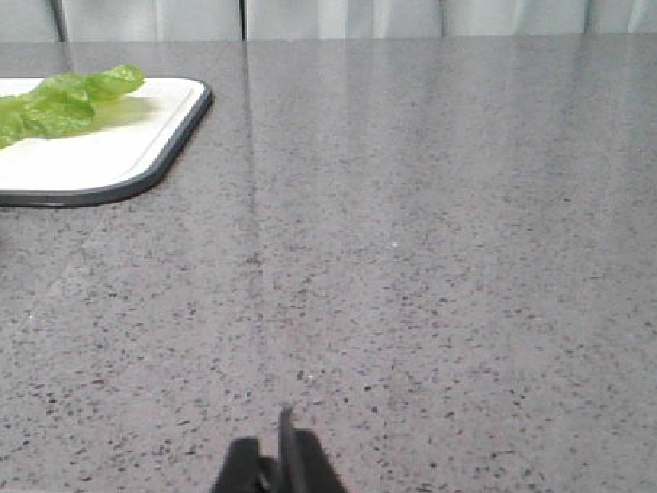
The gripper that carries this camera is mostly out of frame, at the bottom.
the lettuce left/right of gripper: left
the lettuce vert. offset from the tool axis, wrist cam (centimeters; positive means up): 2.3
